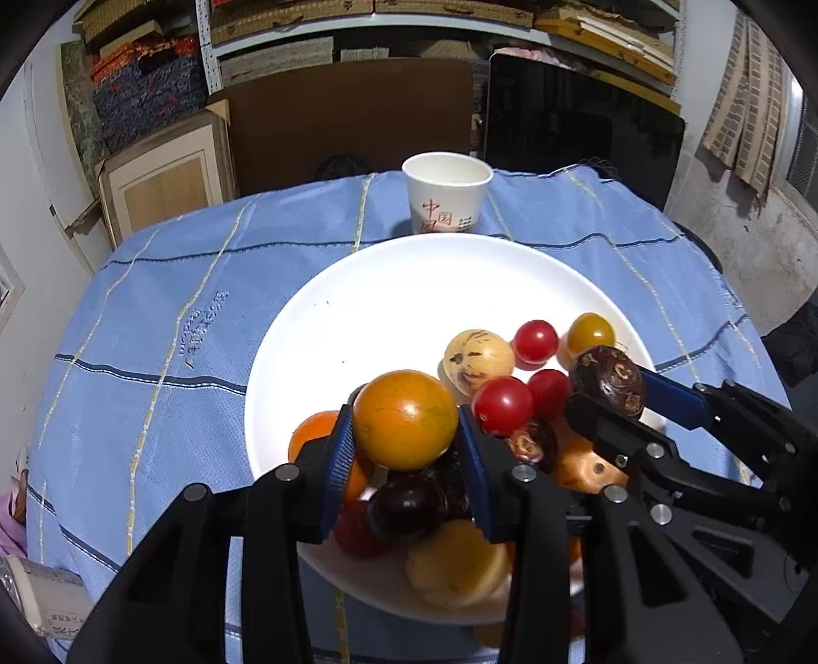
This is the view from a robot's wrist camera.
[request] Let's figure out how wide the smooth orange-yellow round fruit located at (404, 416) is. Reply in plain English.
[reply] My estimate is 1.4 in.
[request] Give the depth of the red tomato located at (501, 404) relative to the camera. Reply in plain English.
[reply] Close to 5.4 in.
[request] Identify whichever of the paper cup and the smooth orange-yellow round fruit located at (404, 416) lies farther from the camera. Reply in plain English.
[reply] The more distant is the paper cup.
